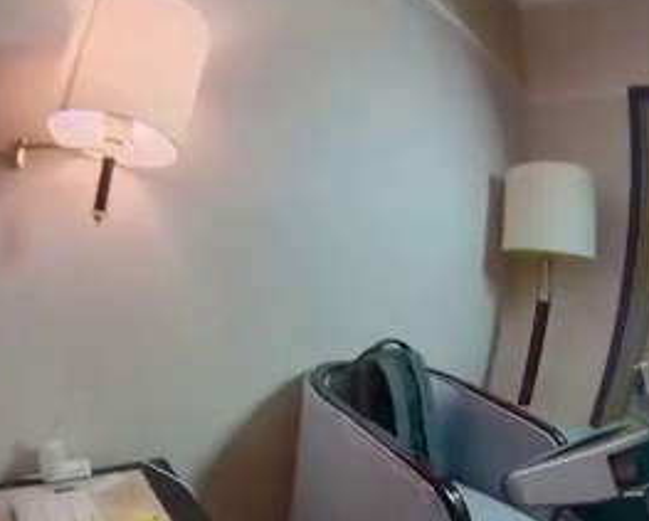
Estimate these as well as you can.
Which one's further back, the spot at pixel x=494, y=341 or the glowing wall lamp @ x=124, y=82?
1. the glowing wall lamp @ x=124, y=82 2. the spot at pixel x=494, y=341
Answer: 2
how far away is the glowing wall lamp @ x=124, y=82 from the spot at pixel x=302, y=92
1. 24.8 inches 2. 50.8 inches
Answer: 1
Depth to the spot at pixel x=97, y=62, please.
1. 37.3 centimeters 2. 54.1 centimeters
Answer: 2
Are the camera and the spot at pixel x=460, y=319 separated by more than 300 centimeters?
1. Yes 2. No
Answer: 2
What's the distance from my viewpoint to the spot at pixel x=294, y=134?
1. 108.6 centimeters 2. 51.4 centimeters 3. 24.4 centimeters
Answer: 1
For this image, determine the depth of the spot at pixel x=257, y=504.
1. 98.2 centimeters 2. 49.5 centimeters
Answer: 1
